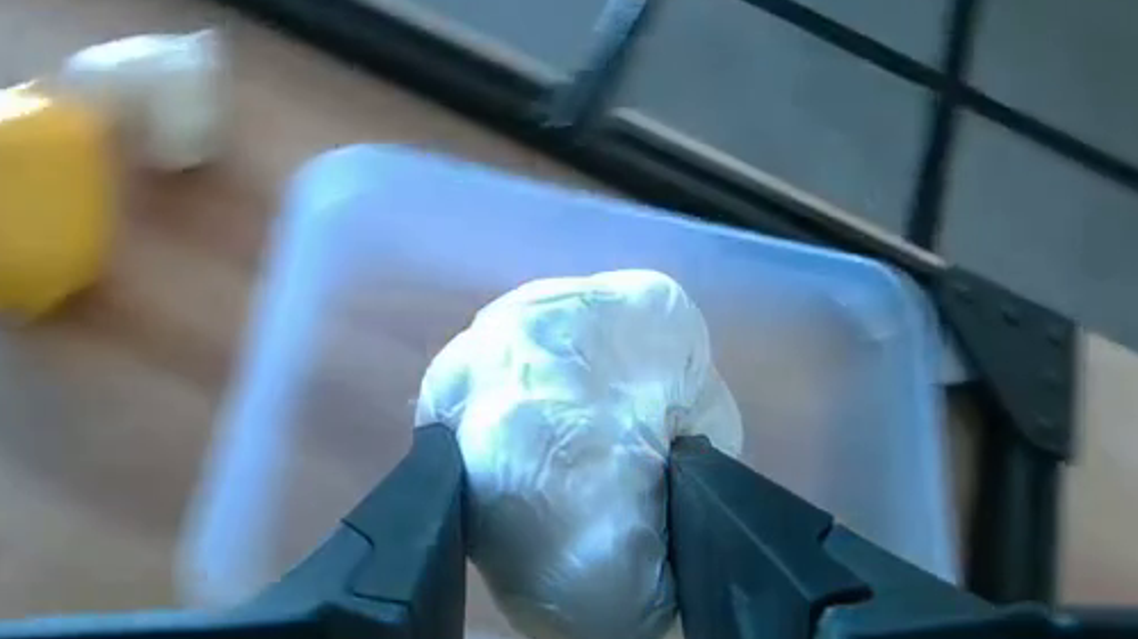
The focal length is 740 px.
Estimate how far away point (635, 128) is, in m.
0.28
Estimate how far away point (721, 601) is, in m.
0.08
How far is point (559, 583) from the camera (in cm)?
9.3
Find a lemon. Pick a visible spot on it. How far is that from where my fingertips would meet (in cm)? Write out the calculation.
Where the fingertips would meet: at (585, 464), depth ~ 10.9 cm
Lemon: at (10, 172), depth ~ 20.4 cm
Forward = object depth - fingertip depth = 20.4 - 10.9 = 9.5 cm
Right of the fingertips ~ -15.0 cm
Down from the fingertips ~ -6.4 cm
Total distance = sqrt(forward**2 + right**2 + down**2) = sqrt(9.5**2 + (-15.0)**2 + (-6.4)**2) = 18.9 cm
